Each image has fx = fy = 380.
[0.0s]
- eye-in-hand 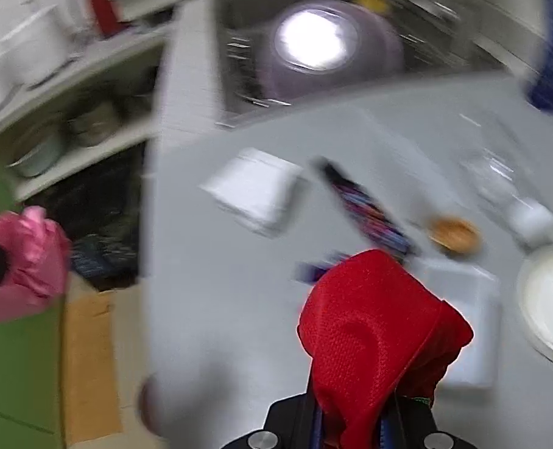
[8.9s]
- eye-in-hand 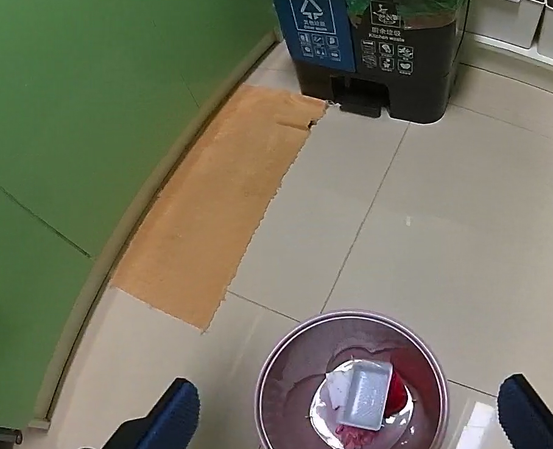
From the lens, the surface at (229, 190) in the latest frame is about 79.9 centimeters away.
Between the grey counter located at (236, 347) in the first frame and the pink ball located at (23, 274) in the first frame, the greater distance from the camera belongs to the grey counter.
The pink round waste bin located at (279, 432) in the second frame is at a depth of 39.9 centimeters.
